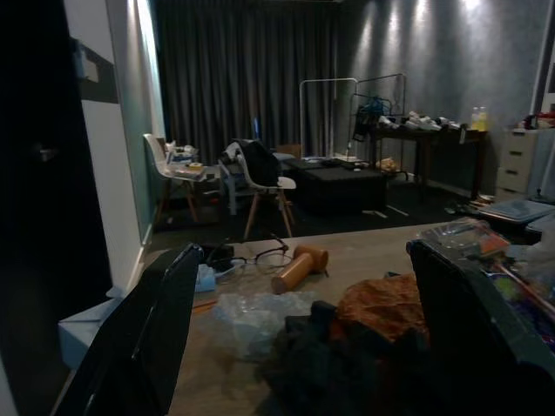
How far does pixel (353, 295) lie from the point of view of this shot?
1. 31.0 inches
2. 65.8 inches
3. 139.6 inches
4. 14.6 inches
4.
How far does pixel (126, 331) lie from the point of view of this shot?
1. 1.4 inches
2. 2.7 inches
2.
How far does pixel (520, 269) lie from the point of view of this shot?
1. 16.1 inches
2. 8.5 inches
1.
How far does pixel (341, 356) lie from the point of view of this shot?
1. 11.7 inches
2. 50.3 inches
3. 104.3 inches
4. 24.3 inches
1.
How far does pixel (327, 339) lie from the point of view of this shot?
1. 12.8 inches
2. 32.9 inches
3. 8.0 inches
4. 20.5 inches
1.
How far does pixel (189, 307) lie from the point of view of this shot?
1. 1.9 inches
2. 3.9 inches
2.
